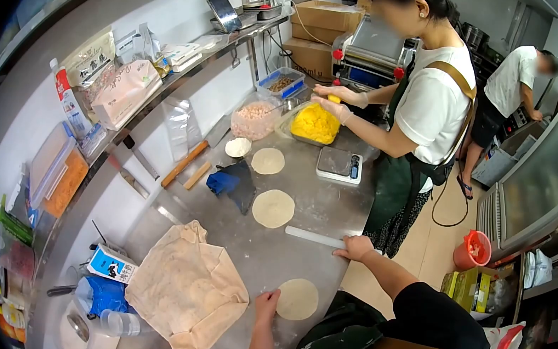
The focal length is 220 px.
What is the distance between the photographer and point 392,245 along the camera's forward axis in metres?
1.009

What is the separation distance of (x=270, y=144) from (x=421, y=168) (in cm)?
62.1

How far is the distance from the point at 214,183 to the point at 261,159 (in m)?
0.216

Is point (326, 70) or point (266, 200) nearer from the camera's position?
point (266, 200)

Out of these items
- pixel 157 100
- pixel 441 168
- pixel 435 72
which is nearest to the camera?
pixel 435 72

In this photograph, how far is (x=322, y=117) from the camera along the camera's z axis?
0.958 meters

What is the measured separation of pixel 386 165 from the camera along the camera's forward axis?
27.00 inches

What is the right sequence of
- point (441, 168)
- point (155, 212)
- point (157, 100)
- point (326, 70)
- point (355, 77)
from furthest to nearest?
point (326, 70), point (355, 77), point (155, 212), point (441, 168), point (157, 100)

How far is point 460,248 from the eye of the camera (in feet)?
3.572

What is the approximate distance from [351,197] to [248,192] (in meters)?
0.377

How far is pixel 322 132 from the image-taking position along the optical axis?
0.916 metres

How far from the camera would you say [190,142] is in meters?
0.887

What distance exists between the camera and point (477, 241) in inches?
42.17

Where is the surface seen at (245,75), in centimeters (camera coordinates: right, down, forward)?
(-18.5, -51.7, 105.1)

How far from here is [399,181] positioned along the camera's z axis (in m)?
0.653

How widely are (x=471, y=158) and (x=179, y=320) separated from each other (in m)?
2.328

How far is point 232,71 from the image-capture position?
3.136 ft

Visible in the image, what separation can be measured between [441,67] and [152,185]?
1.015 metres

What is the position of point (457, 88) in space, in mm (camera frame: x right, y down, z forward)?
(371, -191, 319)

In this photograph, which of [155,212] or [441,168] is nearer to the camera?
[441,168]

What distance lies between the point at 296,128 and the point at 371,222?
52.8 cm

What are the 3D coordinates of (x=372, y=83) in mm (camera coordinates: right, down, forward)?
(461, -468, 964)

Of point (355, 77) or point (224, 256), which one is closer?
point (224, 256)
